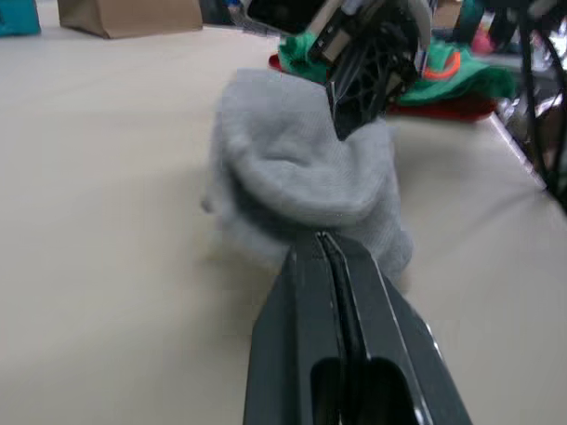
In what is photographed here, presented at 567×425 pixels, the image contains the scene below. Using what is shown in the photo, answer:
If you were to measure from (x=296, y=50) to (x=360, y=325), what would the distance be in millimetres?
420

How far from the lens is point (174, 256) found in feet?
0.49

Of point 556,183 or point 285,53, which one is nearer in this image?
point 556,183

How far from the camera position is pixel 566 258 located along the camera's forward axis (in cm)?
18.7

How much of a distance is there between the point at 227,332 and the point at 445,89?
1.101 ft

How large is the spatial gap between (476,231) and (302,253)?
157 mm

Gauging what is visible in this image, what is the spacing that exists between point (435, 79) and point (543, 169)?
145mm

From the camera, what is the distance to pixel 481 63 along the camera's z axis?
36.9cm

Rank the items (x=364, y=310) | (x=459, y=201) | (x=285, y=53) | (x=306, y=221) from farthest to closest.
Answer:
(x=285, y=53), (x=459, y=201), (x=306, y=221), (x=364, y=310)

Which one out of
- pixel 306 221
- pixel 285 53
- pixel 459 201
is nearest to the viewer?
pixel 306 221

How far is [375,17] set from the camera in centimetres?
17.6

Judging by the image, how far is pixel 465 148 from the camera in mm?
302

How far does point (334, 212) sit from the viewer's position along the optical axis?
11.3 centimetres

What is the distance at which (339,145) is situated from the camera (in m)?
0.15

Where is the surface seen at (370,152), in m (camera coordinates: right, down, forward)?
(0.035, -0.024, 0.151)

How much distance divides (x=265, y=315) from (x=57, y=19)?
75.0 cm

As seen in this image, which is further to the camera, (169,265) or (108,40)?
(108,40)

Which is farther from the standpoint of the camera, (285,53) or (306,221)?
(285,53)

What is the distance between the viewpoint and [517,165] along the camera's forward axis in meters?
0.29

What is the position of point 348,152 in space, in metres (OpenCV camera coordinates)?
(0.027, -0.025, 0.152)

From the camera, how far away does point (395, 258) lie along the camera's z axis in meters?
0.14

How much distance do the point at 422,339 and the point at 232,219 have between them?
7.0 centimetres

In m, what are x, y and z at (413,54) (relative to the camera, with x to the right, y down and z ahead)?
(0.068, -0.083, 0.193)
